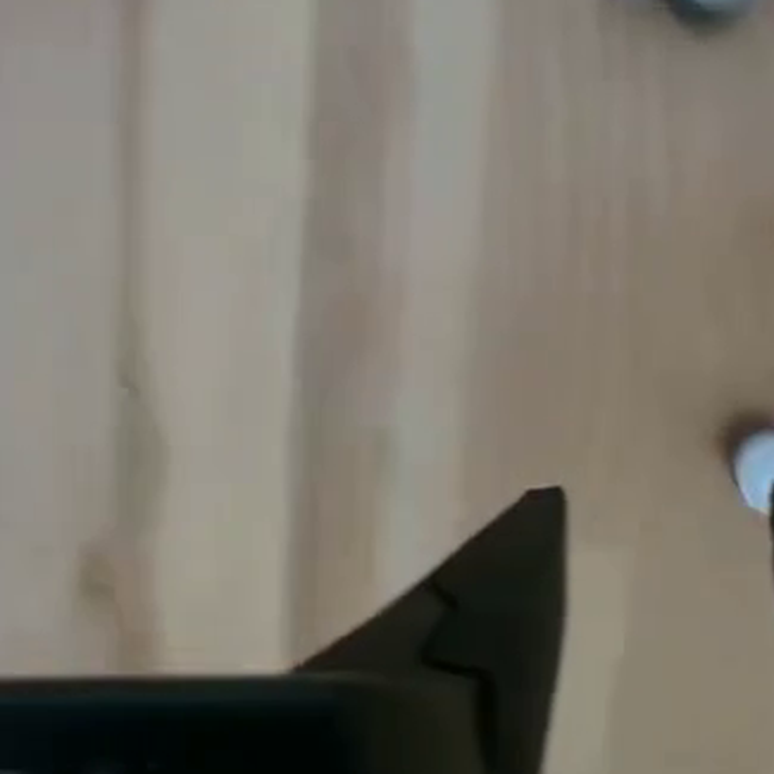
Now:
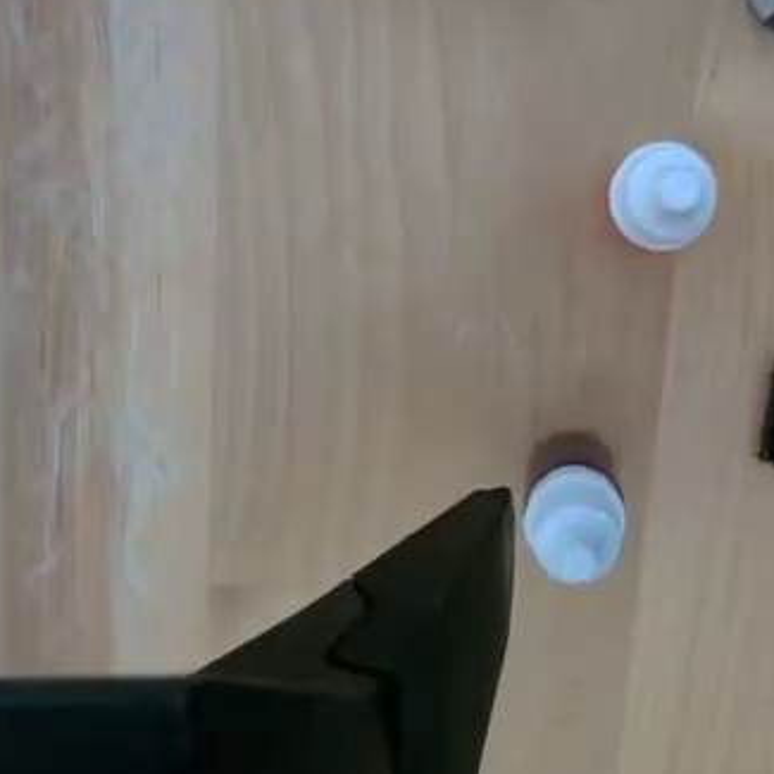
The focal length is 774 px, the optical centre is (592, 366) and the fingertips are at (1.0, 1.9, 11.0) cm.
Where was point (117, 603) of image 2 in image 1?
[382, 536]
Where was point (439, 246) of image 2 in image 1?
[656, 259]
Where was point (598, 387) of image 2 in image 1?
out of view
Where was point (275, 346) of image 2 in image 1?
[518, 337]
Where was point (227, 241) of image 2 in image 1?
[488, 253]
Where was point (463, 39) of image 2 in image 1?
[684, 99]
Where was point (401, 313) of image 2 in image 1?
[622, 311]
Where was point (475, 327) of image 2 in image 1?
[682, 323]
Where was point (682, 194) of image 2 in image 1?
out of view
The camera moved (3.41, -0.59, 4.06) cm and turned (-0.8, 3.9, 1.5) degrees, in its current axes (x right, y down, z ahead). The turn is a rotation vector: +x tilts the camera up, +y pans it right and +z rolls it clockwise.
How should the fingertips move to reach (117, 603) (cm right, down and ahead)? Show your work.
Same point in image 1: (382, 536)
Lens distortion: small
Corrected for the turn = (382, 536) rotated by (0.8, -3.9, -1.5) degrees = (330, 534)
Shift in x = 330 - 117 = 213 px
Pixels from centre = 330 - 592 = -262 px
Depth = (focal length · move right - pixels from centre · move ahead) / shift = (774 · 3.41 - (-262) · 4.06) / 213 = (2639.34 - (-1063.72)) / 213 = 3703.06 / 213 = 17.4 cm
Right of the camera = (x - centre x) · depth / focal length = (117 - 592) · 17.4 / 774 = -10.7 cm
Down from the camera = (y - centre y) · depth / focal length = (603 - 366) · 17.4 / 774 = 5.3 cm
Offset = (right, down, depth) - fingertips = (-10.7, 5.3, 17.4) - (1.0, 1.9, 11.0) = (-11.7, 3.4, 6.4) cm
Is that point where the fingertips would close? no
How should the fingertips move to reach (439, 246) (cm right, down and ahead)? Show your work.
Same point in image 1: (656, 259)
Lens distortion: small
Corrected for the turn = (656, 259) rotated by (0.8, -3.9, -1.5) degrees = (600, 247)
Shift in x = 600 - 439 = 161 px
Pixels from centre = 600 - 592 = 8 px
Depth = (focal length · move right - pixels from centre · move ahead) / shift = (774 · 3.41 - 8 · 4.06) / 161 = (2639.34 - 32.48) / 161 = 2606.86 / 161 = 16.2 cm
Right of the camera = (x - centre x) · depth / focal length = (439 - 592) · 16.2 / 774 = -3.2 cm
Down from the camera = (y - centre y) · depth / focal length = (246 - 366) · 16.2 / 774 = -2.5 cm
Offset = (right, down, depth) - fingertips = (-3.2, -2.5, 16.2) - (1.0, 1.9, 11.0) = (-4.2, -4.4, 5.2) cm
Is that point where the fingertips would close? no
